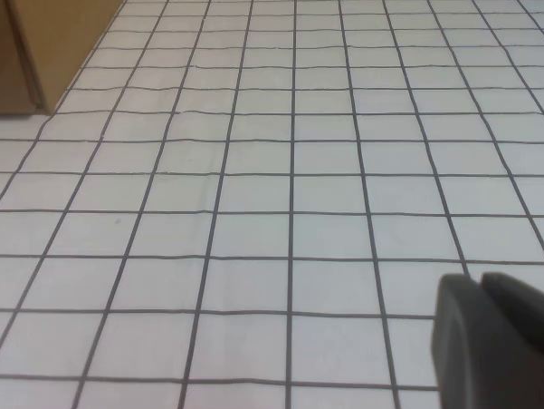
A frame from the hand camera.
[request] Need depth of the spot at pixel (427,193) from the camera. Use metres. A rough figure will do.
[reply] 0.35m.
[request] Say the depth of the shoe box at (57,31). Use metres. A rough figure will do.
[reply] 0.43m.
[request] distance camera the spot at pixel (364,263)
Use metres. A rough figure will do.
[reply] 0.31m.
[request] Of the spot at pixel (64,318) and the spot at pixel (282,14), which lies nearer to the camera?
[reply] The spot at pixel (64,318).
